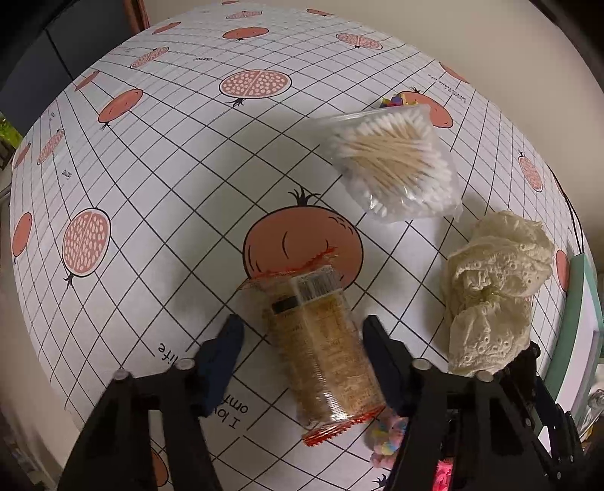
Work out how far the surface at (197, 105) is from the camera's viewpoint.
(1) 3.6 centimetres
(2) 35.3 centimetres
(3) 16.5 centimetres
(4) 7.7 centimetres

3

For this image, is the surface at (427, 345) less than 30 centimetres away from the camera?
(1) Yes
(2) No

1

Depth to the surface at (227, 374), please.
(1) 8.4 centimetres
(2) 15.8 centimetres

1

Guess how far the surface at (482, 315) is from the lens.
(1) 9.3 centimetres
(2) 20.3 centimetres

1

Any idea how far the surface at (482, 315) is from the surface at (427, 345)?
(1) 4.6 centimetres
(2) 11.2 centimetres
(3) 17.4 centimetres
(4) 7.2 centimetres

1

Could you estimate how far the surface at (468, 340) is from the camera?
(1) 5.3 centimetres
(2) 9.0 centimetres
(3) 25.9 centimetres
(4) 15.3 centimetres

2

